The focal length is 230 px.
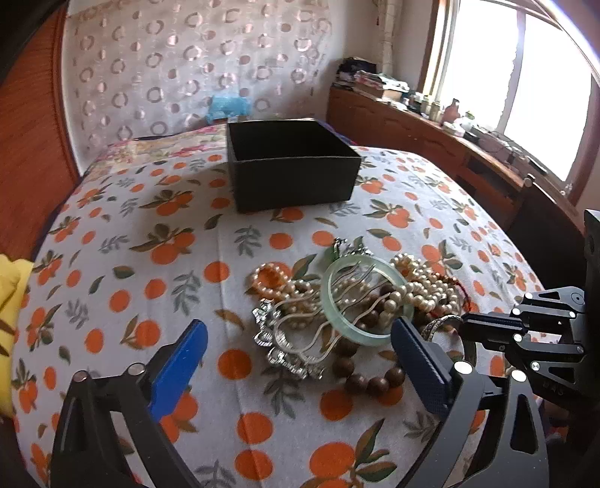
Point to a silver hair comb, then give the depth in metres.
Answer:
[281,338], 0.139 metres

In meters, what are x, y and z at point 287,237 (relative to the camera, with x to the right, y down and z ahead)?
(-0.011, -0.017, 0.206)

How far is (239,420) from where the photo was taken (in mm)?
104

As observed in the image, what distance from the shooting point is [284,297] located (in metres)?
0.157

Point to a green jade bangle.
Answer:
(339, 325)

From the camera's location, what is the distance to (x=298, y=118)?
195.7 cm

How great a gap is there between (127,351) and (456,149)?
150.4cm

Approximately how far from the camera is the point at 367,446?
99mm

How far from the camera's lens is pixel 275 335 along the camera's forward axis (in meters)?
0.138

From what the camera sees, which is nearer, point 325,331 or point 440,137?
point 325,331

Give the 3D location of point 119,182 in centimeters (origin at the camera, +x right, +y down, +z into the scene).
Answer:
(-26.2, -10.6, 24.6)

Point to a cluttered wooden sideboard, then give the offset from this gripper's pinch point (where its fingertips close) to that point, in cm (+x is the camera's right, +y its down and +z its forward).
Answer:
[431,131], offset (81.7, -80.2, 97.0)

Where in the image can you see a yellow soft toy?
[9,300]

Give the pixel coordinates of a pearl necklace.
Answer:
[424, 289]

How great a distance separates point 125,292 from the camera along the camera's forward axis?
0.145 metres

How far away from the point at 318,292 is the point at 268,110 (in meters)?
2.143

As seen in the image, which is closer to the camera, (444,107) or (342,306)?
(342,306)

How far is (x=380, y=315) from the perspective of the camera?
0.151m

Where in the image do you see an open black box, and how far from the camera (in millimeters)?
[293,183], 212 millimeters

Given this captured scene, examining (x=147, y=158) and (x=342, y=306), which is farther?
(x=147, y=158)

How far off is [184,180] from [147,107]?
1.918m

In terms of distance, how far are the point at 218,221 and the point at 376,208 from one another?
0.174 meters

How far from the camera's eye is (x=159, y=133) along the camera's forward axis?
153.5 centimetres
